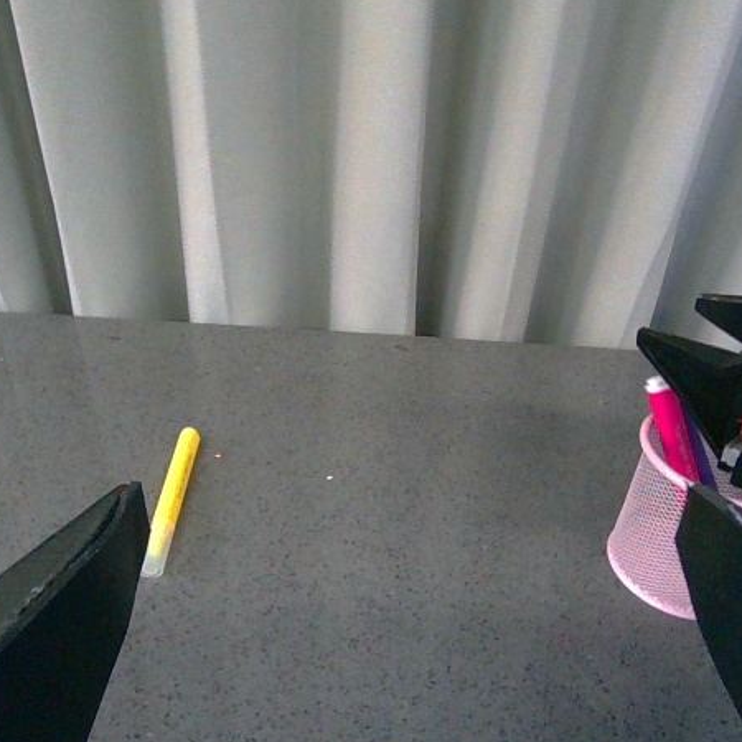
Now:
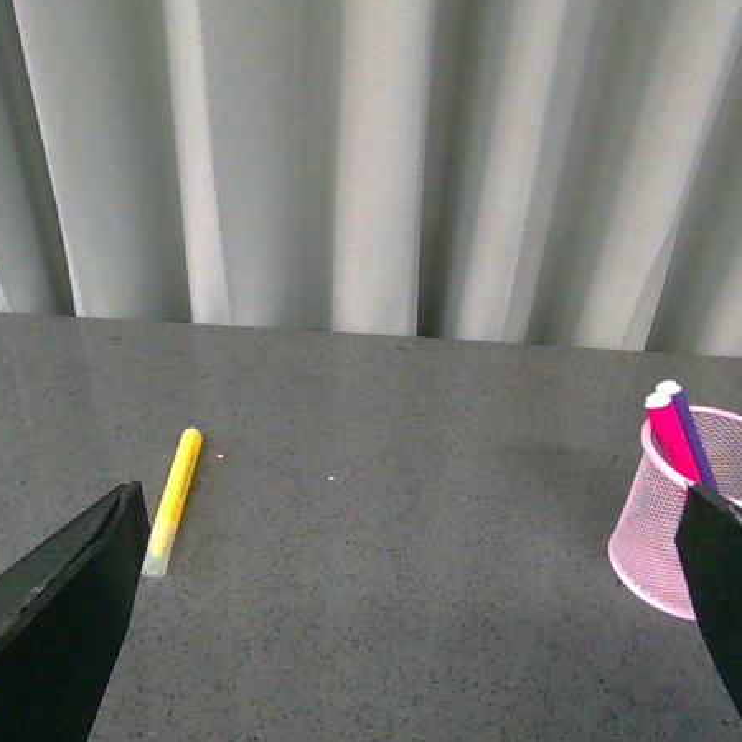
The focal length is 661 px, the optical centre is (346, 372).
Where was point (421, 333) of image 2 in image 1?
[419, 332]
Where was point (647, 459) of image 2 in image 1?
[645, 458]
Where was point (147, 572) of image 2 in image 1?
[145, 573]
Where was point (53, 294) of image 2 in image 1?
[50, 293]
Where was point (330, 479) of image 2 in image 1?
[328, 478]
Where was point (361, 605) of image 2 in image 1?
[360, 606]
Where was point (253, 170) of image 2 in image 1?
[250, 169]
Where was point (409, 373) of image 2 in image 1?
[408, 372]
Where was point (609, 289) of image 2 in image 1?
[607, 288]
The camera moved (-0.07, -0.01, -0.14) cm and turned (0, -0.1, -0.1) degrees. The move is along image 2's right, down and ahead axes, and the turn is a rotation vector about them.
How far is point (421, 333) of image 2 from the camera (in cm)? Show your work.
Same point in image 1: (419, 332)
Lens distortion: small
With the camera's turn undone = (419, 332) rotated by (0, 0.1, 0.1) degrees = (420, 332)
Shift in x = 420 - 421 = -1 px, too small to triangulate
Depth ≈ 70.4 cm
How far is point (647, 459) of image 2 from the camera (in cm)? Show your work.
Same point in image 1: (645, 458)
Lens distortion: small
With the camera's turn undone = (645, 458) rotated by (0, 0.1, 0.1) degrees = (646, 459)
Shift in x = 646 - 647 = -1 px, too small to triangulate
Depth ≈ 37.9 cm
